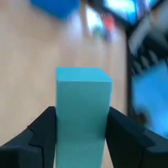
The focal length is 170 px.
Q1. Give an estimate of the distance between the light teal block at 83,116 and the spot at 26,22. (Unit: cm) Answer in JSON.
A1. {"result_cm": 46}

Q2. Check whether the distance from the camera to the light teal block at 83,116 is below 4.5 cm. Answer in JSON.
A2. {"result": false}

Q3. how far away is the spot at 61,0 from the camera in this shot
(Unit: cm) Answer in JSON.
A3. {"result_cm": 53}

Q4. distance the spot at 89,128 and the spot at 138,134
(Unit: cm) Answer in JSON.
A4. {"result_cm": 3}

